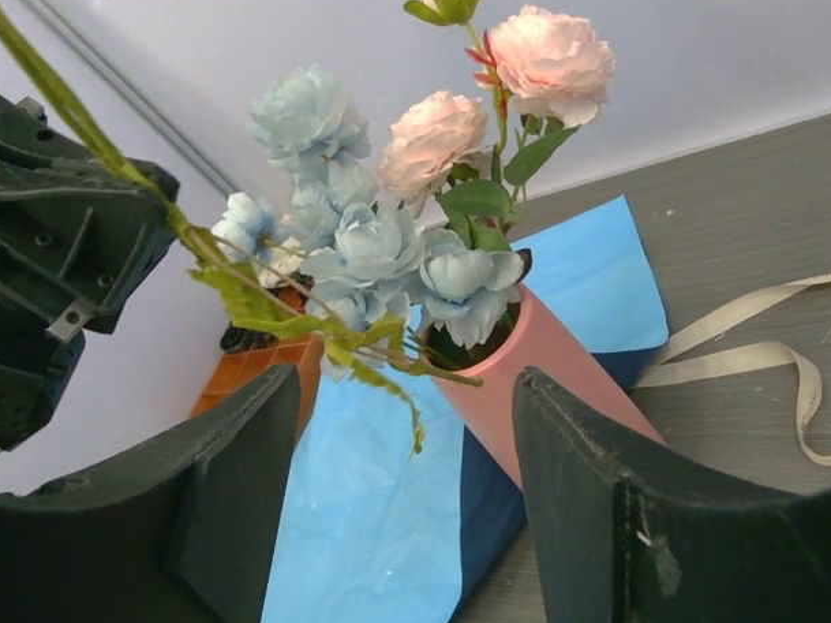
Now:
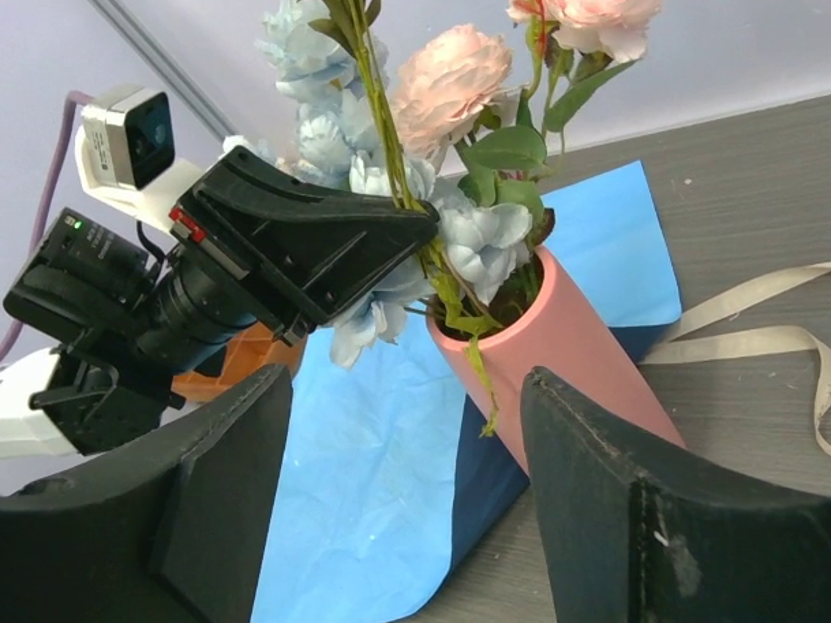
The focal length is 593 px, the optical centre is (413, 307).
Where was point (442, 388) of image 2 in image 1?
[448, 424]
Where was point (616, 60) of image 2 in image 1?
[566, 124]
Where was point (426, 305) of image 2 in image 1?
[418, 343]
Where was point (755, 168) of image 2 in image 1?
[730, 196]
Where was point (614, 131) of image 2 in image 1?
[598, 170]
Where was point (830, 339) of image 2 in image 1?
[809, 352]
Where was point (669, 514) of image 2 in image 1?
on the gripper
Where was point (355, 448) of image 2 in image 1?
[369, 487]
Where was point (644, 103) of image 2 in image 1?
[623, 142]
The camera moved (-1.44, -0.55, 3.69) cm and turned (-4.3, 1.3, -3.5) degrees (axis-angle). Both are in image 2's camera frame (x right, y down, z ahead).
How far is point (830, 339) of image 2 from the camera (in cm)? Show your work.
Match in image 1: (809, 352)
Lens distortion: small
With the camera's turn undone = (809, 352) rotated by (4.3, -1.3, 3.5) degrees = (786, 330)
Shift in x = 786 - 830 = -44 px
Pixels from centre = 786 - 413 = 373 px
Depth = (focal length * move right - pixels from centre * move ahead) / shift = (593 * (-1.44) - 373 * 3.69) / (-44) = (-853.92 - 1376.37) / (-44) = -2230.29 / (-44) = 50.7 cm
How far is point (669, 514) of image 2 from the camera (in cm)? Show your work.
Match in image 1: it moves with the camera, so can't triangulate
Estimated depth ~ 6.4 cm
